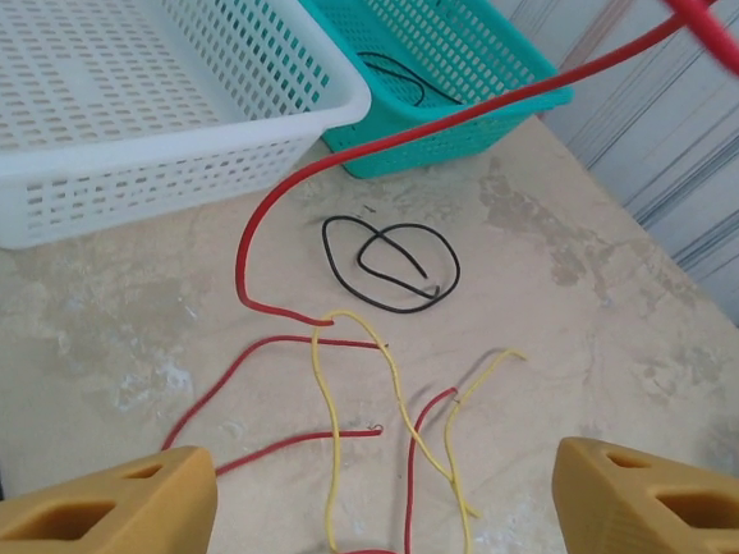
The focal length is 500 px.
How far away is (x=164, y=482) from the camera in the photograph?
76 mm

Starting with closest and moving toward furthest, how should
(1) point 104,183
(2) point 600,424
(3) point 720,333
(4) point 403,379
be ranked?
(1) point 104,183
(4) point 403,379
(2) point 600,424
(3) point 720,333

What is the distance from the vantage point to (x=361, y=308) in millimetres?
367

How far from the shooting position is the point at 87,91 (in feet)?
1.219

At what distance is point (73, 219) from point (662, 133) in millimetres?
666

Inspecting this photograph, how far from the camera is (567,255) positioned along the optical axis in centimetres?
51.5

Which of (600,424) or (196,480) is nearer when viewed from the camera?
(196,480)

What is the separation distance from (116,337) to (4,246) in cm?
7.9

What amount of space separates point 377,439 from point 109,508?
0.836ft

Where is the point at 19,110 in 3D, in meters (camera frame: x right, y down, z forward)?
(-0.237, -0.113, 0.339)

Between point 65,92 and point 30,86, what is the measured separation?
22mm

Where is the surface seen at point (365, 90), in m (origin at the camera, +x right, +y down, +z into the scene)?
(-0.003, -0.126, 0.337)

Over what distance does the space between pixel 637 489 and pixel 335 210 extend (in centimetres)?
36.1

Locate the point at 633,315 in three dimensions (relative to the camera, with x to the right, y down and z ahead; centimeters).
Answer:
(26.8, 3.9, 50.0)

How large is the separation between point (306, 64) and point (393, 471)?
28.6 centimetres

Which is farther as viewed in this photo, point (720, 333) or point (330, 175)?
point (720, 333)

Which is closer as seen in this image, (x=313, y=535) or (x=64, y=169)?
(x=64, y=169)

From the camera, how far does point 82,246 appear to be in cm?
30.8

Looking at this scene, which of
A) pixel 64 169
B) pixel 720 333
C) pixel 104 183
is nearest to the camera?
pixel 64 169

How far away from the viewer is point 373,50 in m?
0.586

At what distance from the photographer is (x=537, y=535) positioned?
318mm

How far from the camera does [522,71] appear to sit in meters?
0.520

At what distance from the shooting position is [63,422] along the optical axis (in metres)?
0.250
